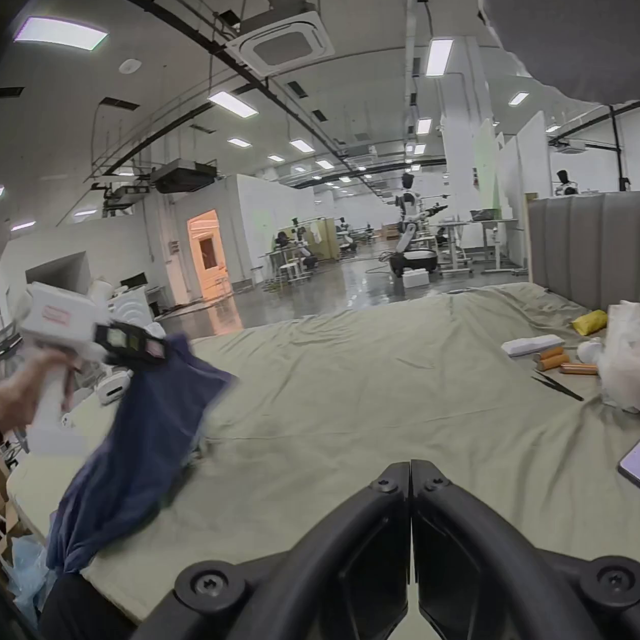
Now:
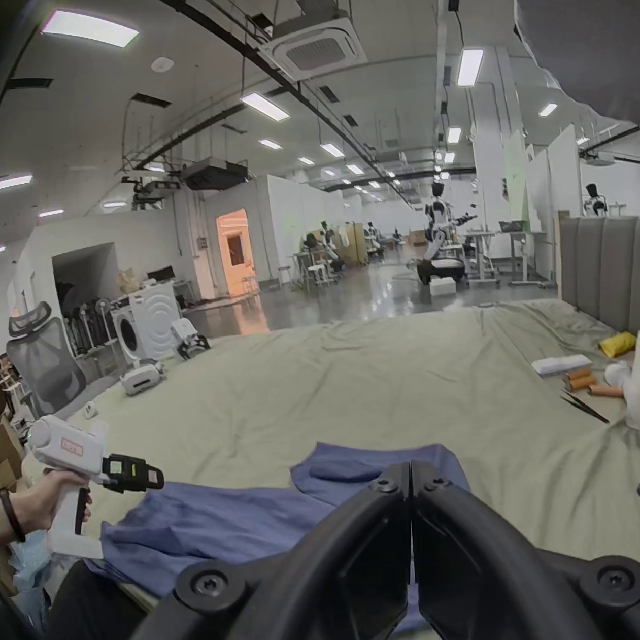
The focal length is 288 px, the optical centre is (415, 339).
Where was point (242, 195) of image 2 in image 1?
[212, 196]
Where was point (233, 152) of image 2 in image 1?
[201, 152]
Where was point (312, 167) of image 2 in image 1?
[282, 164]
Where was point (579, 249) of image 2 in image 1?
[548, 229]
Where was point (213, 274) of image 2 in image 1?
[186, 279]
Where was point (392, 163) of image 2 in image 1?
[362, 157]
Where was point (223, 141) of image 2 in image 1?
[191, 142]
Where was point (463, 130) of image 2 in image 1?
[432, 121]
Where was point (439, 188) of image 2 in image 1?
[409, 180]
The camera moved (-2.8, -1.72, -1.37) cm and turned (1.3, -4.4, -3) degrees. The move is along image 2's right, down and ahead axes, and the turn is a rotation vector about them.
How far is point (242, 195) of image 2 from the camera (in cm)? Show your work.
Same point in image 1: (212, 196)
Lens distortion: too large to triangulate
Depth ≈ 590.9 cm
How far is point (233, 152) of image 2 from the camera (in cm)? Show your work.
Same point in image 1: (201, 152)
Lens distortion: too large to triangulate
Depth ≈ 542.5 cm
